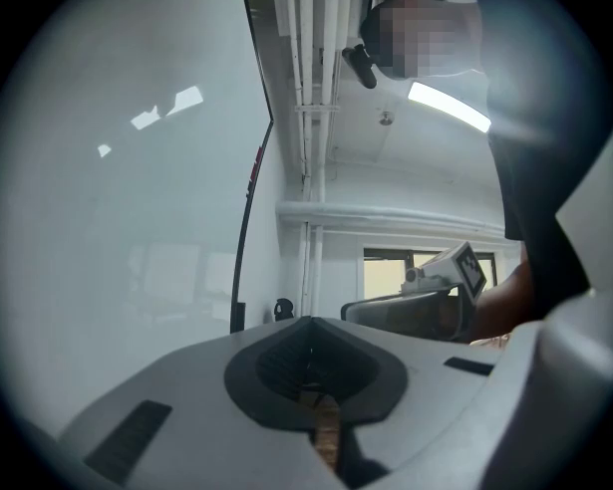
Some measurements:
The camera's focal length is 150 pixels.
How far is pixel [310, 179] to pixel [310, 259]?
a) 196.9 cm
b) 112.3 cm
b
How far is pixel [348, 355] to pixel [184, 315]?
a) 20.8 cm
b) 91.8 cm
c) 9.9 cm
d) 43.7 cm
a
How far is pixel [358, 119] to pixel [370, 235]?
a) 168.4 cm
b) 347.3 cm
a
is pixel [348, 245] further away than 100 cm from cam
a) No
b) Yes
b
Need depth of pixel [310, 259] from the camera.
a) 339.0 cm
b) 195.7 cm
b
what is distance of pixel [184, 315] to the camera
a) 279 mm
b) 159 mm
b
